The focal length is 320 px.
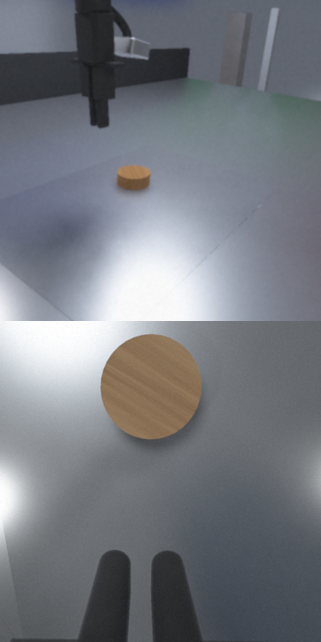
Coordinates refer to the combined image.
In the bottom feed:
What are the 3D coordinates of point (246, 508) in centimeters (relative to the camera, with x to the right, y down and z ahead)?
(6.0, 1.9, 23.0)

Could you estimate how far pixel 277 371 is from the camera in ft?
0.697

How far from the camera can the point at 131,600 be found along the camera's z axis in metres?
0.237

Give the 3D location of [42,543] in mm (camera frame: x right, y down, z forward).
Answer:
(-83, 44, 221)

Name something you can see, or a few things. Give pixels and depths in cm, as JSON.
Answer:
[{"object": "cylinder", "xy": [150, 386], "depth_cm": 18.6}]

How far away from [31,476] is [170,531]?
0.339ft

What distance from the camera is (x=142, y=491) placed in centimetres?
22.0

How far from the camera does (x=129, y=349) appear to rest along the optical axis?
0.180 meters

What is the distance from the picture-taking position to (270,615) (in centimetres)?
25.1

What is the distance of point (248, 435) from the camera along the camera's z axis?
21.9 cm

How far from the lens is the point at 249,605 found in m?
0.247

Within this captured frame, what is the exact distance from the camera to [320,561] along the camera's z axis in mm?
245
